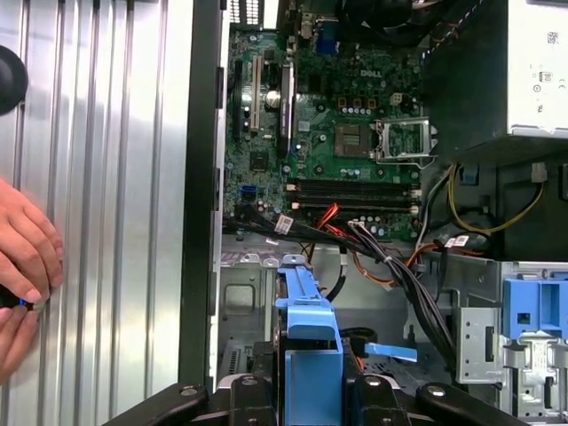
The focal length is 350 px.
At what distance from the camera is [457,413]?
0.316ft

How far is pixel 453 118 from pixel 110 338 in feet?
1.50

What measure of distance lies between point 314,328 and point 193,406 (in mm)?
47

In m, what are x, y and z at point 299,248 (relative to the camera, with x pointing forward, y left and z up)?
(0.402, -0.020, -0.037)

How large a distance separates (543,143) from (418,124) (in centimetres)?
13.4

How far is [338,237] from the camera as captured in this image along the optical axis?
0.35 metres

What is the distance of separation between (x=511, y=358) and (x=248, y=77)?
1.238 ft

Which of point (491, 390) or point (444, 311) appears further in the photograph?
point (444, 311)

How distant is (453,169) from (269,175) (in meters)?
0.22

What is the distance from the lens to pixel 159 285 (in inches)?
16.30

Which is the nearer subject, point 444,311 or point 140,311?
point 444,311

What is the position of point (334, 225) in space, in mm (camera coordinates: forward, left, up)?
(384, -56, -10)

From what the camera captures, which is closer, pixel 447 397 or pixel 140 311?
pixel 447 397

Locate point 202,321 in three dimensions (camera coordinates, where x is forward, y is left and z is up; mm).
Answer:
(249, 56, -74)

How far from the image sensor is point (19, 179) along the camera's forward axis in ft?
1.33

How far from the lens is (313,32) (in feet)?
1.34

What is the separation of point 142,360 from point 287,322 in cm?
35.5

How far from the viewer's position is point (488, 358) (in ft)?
0.92

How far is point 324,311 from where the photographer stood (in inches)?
5.08

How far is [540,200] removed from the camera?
14.69 inches

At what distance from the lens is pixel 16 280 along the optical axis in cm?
35.0

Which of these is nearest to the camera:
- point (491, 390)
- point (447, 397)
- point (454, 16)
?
point (447, 397)

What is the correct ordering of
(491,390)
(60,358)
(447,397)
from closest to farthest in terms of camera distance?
(447,397) < (491,390) < (60,358)
